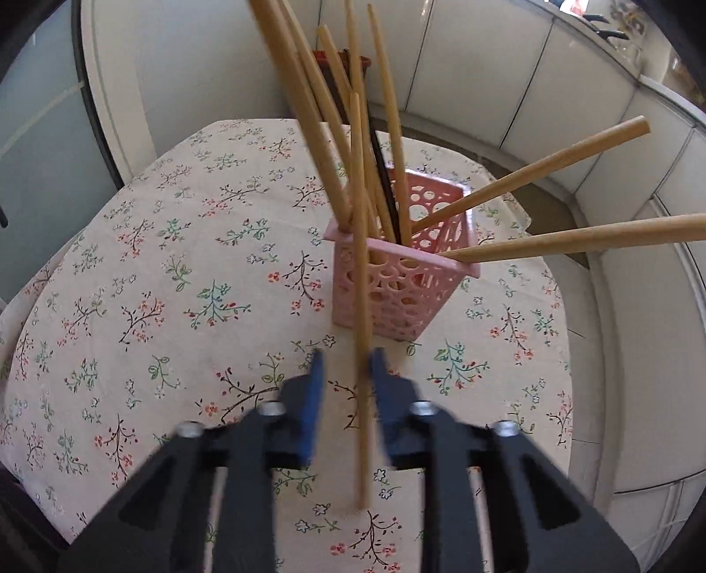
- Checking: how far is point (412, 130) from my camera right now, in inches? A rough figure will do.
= 38
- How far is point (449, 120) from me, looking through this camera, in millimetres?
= 863
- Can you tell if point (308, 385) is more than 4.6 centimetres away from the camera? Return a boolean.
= true
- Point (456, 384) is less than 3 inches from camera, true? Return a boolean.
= false
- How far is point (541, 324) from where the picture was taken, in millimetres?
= 244
